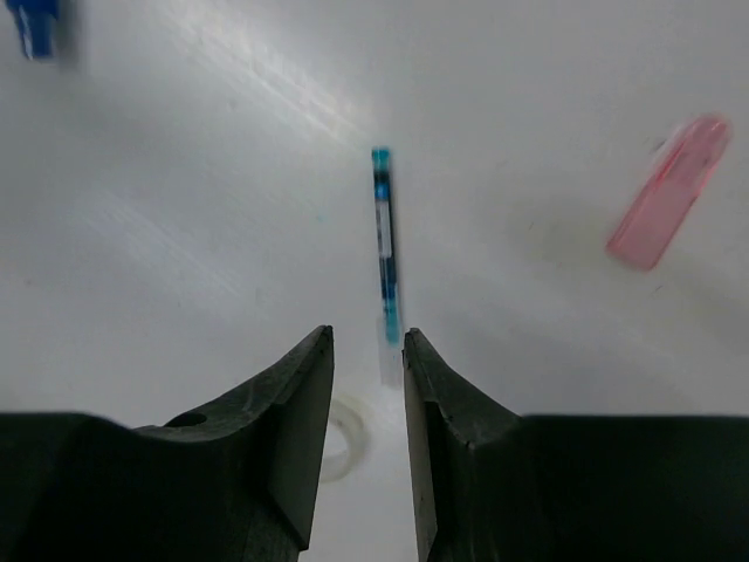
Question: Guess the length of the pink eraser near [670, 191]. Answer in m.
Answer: Somewhere around 0.088 meters.

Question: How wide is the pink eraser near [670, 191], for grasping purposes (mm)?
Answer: That'd be about 29 millimeters.

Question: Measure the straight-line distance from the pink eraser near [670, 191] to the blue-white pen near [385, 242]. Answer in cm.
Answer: About 15.7 centimeters apart.

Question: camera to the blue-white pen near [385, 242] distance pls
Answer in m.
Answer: About 0.264 meters from the camera.

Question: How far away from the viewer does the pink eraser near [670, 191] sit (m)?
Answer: Close to 0.245 meters.

